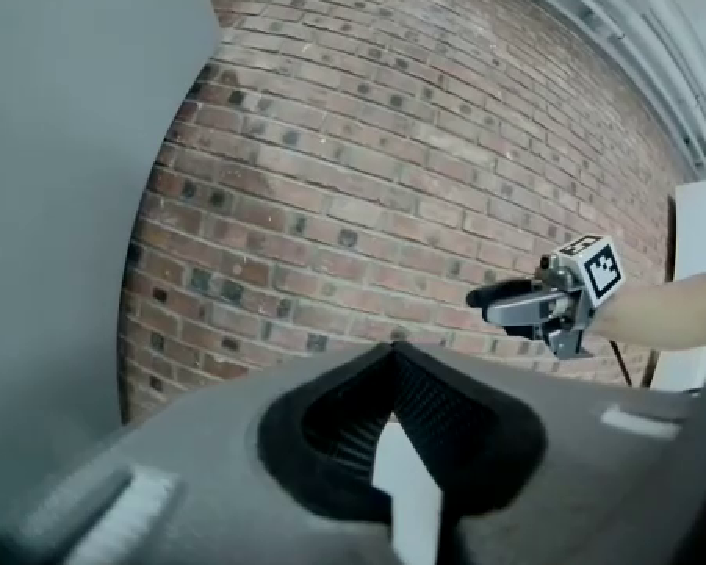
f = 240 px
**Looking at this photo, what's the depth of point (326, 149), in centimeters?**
46.1cm

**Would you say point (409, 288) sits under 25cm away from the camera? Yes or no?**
No

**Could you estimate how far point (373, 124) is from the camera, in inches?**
18.0in

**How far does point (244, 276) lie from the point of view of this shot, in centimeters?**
49.3cm

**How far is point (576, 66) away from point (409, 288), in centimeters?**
117.3cm

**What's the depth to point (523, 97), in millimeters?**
459mm

